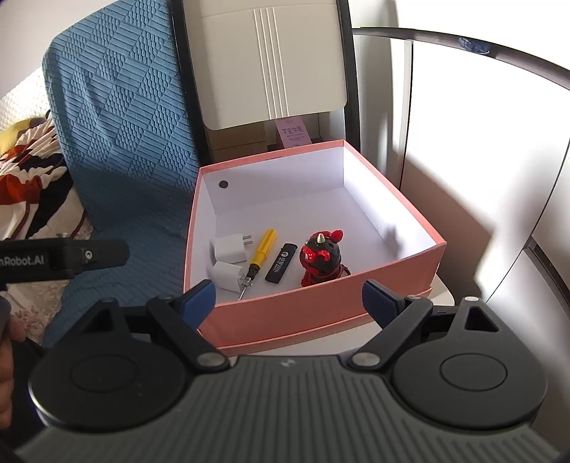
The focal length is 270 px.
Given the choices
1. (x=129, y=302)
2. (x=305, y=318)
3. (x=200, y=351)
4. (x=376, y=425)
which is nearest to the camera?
(x=376, y=425)

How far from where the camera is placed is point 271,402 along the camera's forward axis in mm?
43

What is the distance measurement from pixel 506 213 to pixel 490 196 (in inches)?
1.73

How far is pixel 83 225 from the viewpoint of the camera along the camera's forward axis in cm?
51.9

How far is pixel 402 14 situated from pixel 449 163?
35.6 cm

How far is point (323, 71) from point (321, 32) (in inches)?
3.61

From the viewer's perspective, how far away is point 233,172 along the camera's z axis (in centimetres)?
50.3

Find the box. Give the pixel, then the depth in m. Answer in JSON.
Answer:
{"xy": [314, 306], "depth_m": 0.277}

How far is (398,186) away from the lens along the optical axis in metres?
0.649

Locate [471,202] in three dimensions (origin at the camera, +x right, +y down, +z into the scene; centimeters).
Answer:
(33.4, -3.9, 40.0)

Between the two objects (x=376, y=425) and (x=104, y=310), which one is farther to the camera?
(x=104, y=310)

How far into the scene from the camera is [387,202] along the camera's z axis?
39.8 cm

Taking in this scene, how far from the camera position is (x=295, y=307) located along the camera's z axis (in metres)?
0.271

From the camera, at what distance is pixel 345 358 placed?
0.058 m

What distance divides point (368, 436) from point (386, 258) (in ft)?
1.324

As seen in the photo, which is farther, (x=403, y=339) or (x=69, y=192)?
(x=69, y=192)

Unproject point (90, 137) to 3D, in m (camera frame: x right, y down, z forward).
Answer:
(-0.462, -0.199, 0.455)

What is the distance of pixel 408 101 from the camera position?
52.4 cm
